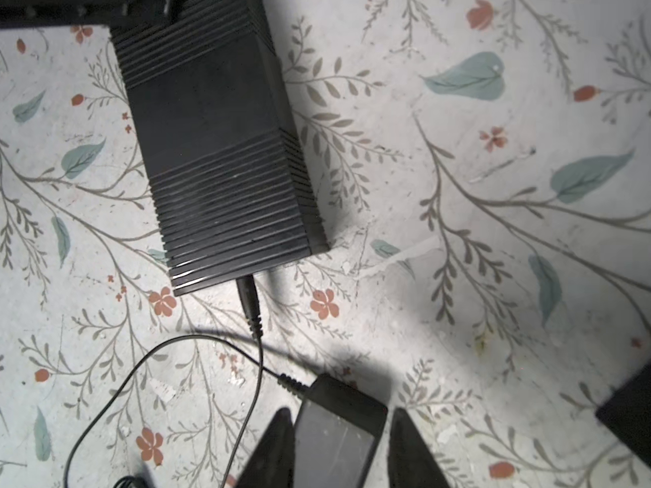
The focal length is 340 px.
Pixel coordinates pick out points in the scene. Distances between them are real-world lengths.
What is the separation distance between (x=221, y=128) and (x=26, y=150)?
141 millimetres

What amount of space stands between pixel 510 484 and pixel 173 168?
194 mm

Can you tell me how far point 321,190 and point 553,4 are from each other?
0.397 ft

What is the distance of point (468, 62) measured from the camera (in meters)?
0.141

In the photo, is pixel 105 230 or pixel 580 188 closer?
pixel 580 188

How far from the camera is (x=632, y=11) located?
125 mm

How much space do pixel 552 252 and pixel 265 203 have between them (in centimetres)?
12.1

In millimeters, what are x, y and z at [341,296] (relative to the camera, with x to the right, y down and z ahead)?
(8, 23, 161)

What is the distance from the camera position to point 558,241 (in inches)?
5.35

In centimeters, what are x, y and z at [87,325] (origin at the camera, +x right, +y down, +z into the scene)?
(-13.2, 4.2, 19.7)

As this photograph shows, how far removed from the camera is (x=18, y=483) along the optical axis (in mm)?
215

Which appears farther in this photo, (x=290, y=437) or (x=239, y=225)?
(x=239, y=225)

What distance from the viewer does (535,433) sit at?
14.2cm

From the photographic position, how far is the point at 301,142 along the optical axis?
0.161m

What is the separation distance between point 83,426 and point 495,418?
219 mm

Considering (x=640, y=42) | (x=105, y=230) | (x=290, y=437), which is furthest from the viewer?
(x=105, y=230)

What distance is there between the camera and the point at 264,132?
13.8cm

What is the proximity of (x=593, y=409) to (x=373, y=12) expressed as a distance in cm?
18.6

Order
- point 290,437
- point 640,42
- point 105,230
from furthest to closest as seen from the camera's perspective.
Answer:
1. point 105,230
2. point 640,42
3. point 290,437

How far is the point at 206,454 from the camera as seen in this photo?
0.599ft

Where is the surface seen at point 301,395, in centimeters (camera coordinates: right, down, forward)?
(-1.0, 6.2, 15.2)

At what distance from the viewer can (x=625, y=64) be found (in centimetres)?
12.7
